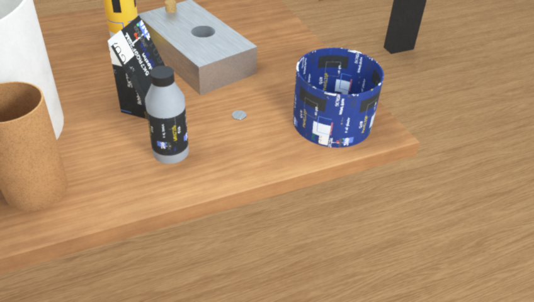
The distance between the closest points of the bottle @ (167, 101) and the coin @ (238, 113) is 9.3 centimeters.
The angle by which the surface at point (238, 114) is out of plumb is 90°.
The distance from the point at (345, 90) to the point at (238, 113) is 17.8 centimeters.
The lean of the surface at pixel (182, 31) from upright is 90°.
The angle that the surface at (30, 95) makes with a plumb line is 0°.
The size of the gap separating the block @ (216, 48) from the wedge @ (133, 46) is 2.4 centimeters.
